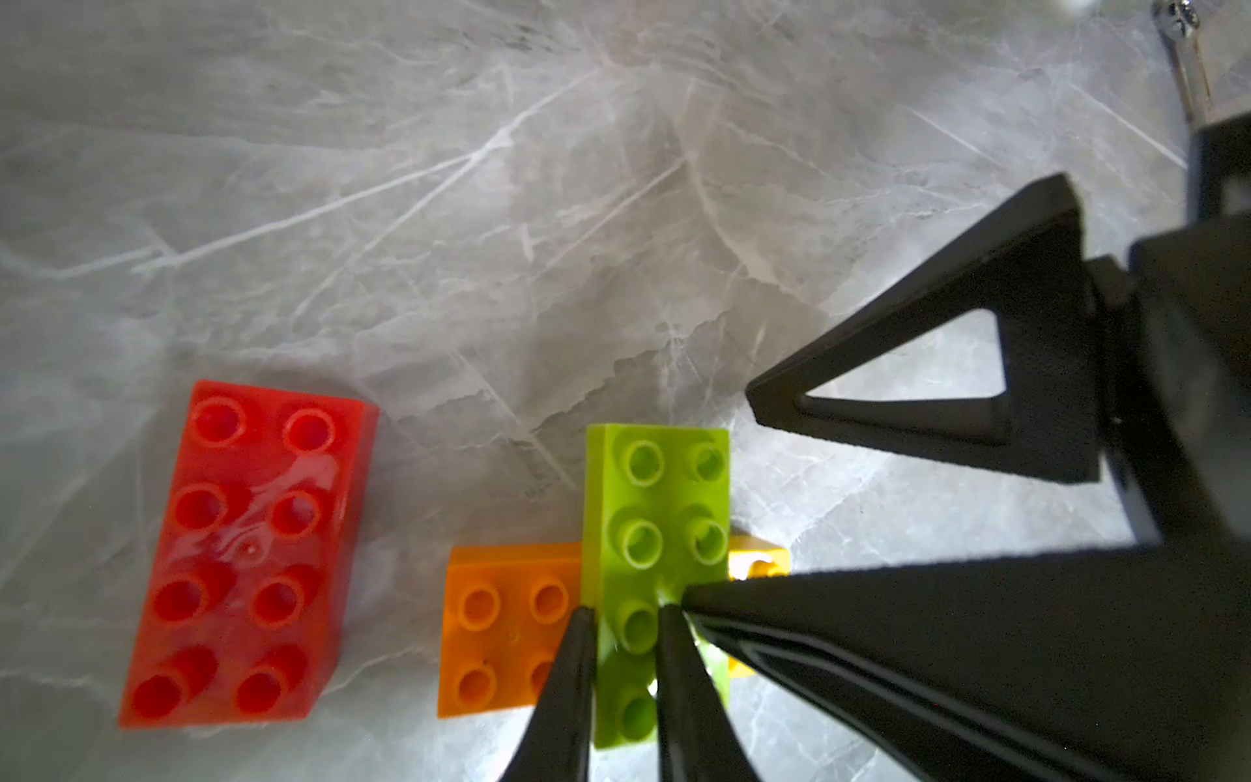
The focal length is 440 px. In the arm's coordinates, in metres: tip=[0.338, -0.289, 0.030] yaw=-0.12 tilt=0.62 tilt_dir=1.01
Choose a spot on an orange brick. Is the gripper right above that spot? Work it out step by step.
Orange brick: at (510, 593)
Spot straight below the gripper: (623, 634)
Error right in the picture ≈ -0.024 m
Error up in the picture ≈ 0.004 m
Picture right, in the arm's axes = (cos(yaw), sin(yaw)) = (cos(-0.12), sin(-0.12)) = (0.993, -0.120)
Picture up, in the arm's axes = (-sin(yaw), cos(yaw)) = (0.120, 0.993)
Move = error right × picture right + error up × picture up = -0.024 × (0.993, -0.120) + 0.004 × (0.120, 0.993) = (-0.023, 0.007) m
New position = tip + move = (0.338, -0.289) + (-0.023, 0.007) = (0.315, -0.282) m
Distance to move = √((-0.023)² + 0.007²) = 0.024 m
Lined up (within 0.02 m)? 0.024 ≥ 0.02, so no
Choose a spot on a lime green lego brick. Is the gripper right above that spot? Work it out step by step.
Lime green lego brick: at (657, 470)
Spot straight below the gripper: (623, 634)
Error right in the picture ≈ 0.007 m
Error up in the picture ≈ 0.033 m
Picture right, in the arm's axes = (cos(yaw), sin(yaw)) = (cos(-0.12), sin(-0.12)) = (0.993, -0.120)
Picture up, in the arm's axes = (-sin(yaw), cos(yaw)) = (0.120, 0.993)
Move = error right × picture right + error up × picture up = 0.007 × (0.993, -0.120) + 0.033 × (0.120, 0.993) = (0.011, 0.032) m
New position = tip + move = (0.338, -0.289) + (0.011, 0.032) = (0.349, -0.257) m
Distance to move = √(0.011² + 0.032²) = 0.034 m
Lined up (within 0.02 m)? 0.034 ≥ 0.02, so no
